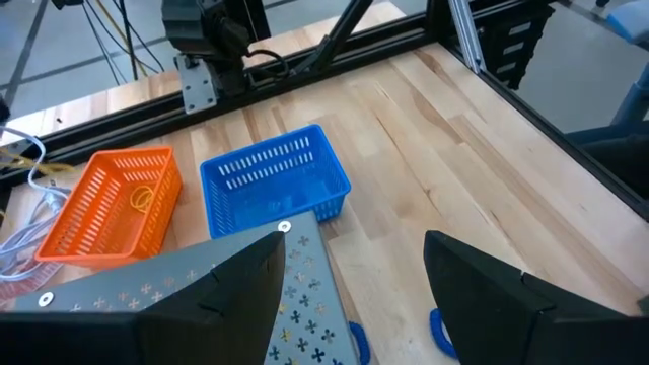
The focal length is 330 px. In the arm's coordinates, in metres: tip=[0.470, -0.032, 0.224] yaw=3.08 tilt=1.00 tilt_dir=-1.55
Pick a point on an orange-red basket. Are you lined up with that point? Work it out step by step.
Orange-red basket: pixel (106, 207)
Spot straight below the gripper: (373, 362)
Offset right in the image: about -0.333 m
Offset up in the image: about 0.185 m
Image right, in the arm's axes = (cos(yaw), sin(yaw)) = (cos(3.08), sin(3.08)) = (-0.998, 0.062)
Image up, in the arm's axes = (-sin(yaw), cos(yaw)) = (-0.062, -0.998)
Move = offset right * image right + offset up * image up = -0.333 * (-0.998, 0.062) + 0.185 * (-0.062, -0.998) = (0.321, -0.205) m
New position = tip + move = (0.470, -0.032) + (0.321, -0.205) = (0.791, -0.237) m
Distance to move = sqrt(0.321^2 + (-0.205)^2) = 0.381 m
Lined up (within 0.02 m)? 0.381 >= 0.02, so no
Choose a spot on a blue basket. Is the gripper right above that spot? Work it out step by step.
Blue basket: pixel (274, 183)
Spot straight below the gripper: (373, 362)
Offset right in the image: about -0.110 m
Offset up in the image: about 0.210 m
Image right, in the arm's axes = (cos(yaw), sin(yaw)) = (cos(3.08), sin(3.08)) = (-0.998, 0.062)
Image up, in the arm's axes = (-sin(yaw), cos(yaw)) = (-0.062, -0.998)
Move = offset right * image right + offset up * image up = -0.110 * (-0.998, 0.062) + 0.210 * (-0.062, -0.998) = (0.097, -0.216) m
New position = tip + move = (0.470, -0.032) + (0.097, -0.216) = (0.567, -0.248) m
Distance to move = sqrt(0.097^2 + (-0.216)^2) = 0.237 m
Lined up (within 0.02 m)? 0.237 >= 0.02, so no
